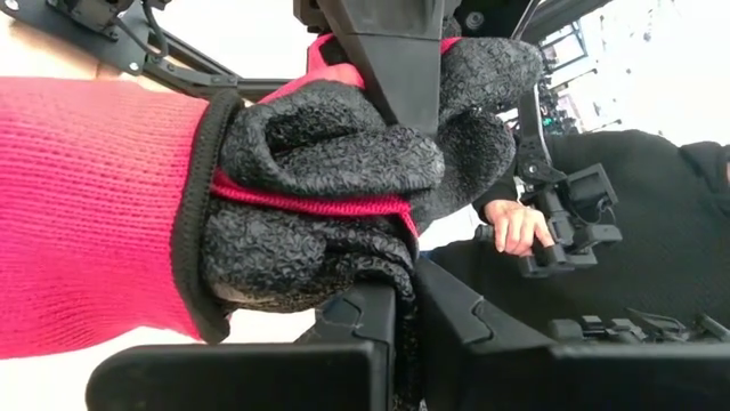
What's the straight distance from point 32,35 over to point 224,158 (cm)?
44.1 cm
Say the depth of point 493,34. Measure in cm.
18.9 cm
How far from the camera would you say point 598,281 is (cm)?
70.3 cm
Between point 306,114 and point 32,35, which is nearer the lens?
Point 306,114
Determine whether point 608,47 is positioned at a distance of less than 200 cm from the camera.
No
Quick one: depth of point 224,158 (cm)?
9.6 cm
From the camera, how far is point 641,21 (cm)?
360.9 cm
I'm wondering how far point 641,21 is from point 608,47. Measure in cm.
32.9 cm
